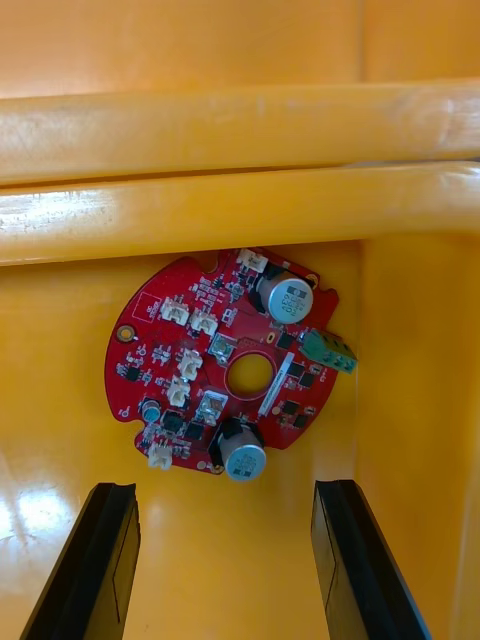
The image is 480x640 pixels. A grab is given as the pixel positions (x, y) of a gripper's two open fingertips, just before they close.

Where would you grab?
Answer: [[225, 381], [242, 497]]

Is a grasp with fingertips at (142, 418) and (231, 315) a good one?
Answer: No

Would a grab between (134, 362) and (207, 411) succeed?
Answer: Yes

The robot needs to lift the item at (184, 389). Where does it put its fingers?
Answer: [[145, 364], [218, 384]]

